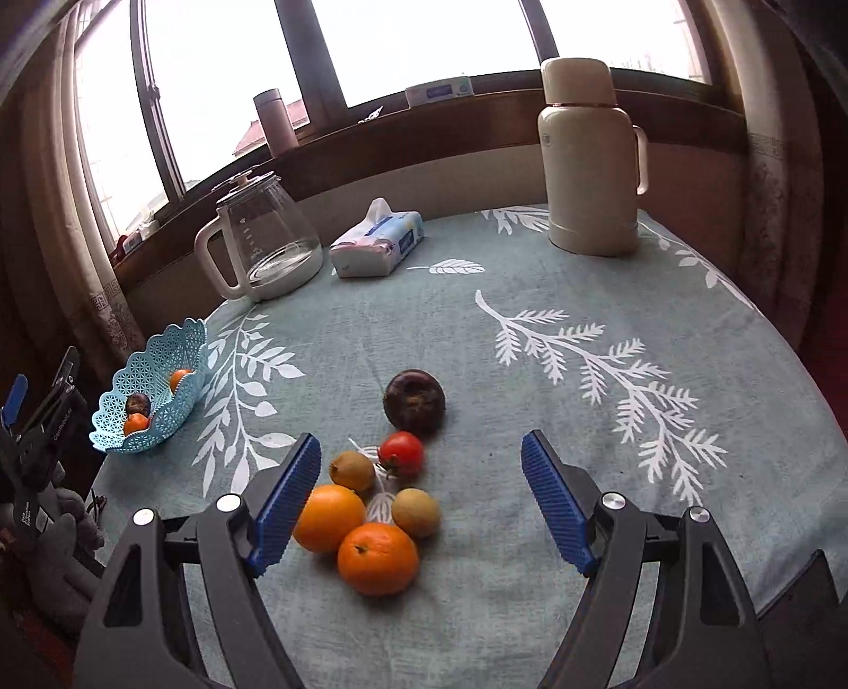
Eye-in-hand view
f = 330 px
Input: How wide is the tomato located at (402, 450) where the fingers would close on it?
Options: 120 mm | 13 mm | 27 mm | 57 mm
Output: 27 mm
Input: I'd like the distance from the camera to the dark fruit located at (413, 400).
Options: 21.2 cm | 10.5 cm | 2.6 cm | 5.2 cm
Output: 21.2 cm
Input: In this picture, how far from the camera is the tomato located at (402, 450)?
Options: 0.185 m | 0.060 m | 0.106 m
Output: 0.185 m
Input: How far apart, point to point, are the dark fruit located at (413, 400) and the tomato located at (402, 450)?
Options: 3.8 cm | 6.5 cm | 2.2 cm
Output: 3.8 cm
